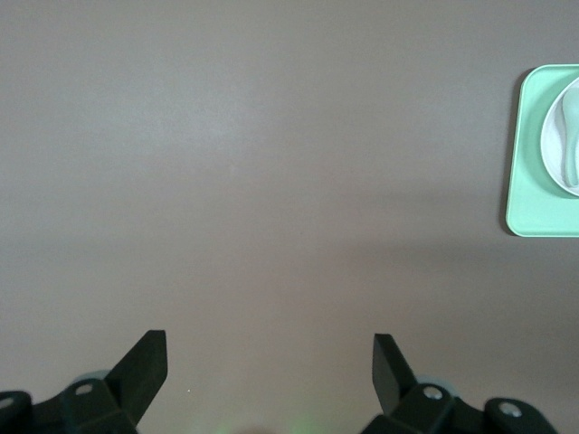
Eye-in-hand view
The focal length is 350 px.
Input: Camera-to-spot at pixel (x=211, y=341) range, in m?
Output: approx. 0.643m
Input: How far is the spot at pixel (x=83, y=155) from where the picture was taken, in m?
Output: approx. 0.593m
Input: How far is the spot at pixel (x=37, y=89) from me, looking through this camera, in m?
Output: approx. 0.577m
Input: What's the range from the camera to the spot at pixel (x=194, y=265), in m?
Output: approx. 0.619m
